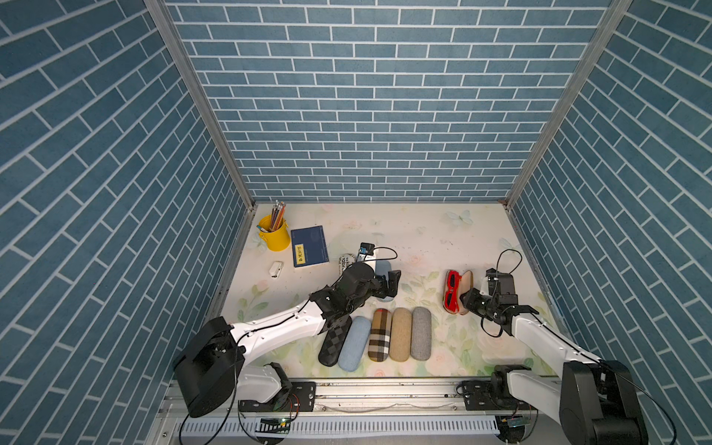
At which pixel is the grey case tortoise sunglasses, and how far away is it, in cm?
(421, 316), 86.8 cm
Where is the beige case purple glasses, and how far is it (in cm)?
(401, 338), 82.0 cm
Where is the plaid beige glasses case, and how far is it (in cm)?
(380, 336), 82.3 cm
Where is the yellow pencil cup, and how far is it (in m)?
(277, 239), 1.004 m
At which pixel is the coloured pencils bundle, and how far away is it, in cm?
(277, 212), 98.2 cm
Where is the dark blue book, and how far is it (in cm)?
(310, 246), 107.5 cm
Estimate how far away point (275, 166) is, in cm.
111.7
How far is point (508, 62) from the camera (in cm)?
82.6
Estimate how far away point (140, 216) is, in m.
0.668
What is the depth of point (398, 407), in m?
0.743
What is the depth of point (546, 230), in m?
1.030
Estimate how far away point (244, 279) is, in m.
0.995
